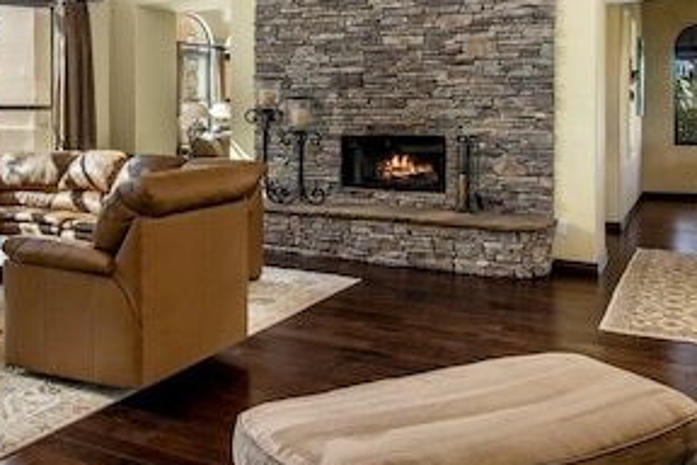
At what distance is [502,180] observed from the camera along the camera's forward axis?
273 inches

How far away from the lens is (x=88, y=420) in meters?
3.30

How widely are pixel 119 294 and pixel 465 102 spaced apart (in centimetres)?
434

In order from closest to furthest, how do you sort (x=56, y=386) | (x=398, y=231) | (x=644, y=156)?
(x=56, y=386), (x=398, y=231), (x=644, y=156)

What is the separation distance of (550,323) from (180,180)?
2791 mm

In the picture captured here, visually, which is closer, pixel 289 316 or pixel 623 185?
pixel 289 316

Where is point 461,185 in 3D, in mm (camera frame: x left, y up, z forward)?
(-969, 451, 6966)

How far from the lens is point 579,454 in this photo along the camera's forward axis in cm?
190

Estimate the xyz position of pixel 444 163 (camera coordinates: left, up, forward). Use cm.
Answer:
(-85, 66, 717)

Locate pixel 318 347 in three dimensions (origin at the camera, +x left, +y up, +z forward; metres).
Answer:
(0.20, -0.64, 4.49)

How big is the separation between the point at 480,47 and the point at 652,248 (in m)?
2.77

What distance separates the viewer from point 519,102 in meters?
6.80

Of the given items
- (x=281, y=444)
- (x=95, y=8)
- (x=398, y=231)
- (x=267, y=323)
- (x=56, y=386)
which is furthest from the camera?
(x=95, y=8)

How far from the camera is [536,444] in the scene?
6.17ft

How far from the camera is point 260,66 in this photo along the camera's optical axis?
7.69 meters

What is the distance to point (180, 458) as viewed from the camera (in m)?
3.02

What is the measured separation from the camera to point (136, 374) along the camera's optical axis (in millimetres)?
3511

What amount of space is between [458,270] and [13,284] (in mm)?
3973

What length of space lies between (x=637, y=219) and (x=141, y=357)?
8.07m

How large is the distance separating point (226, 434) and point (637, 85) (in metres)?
9.47

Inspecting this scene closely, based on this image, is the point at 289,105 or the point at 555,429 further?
the point at 289,105

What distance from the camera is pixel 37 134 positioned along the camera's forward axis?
824cm

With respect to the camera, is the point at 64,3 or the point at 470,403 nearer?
the point at 470,403
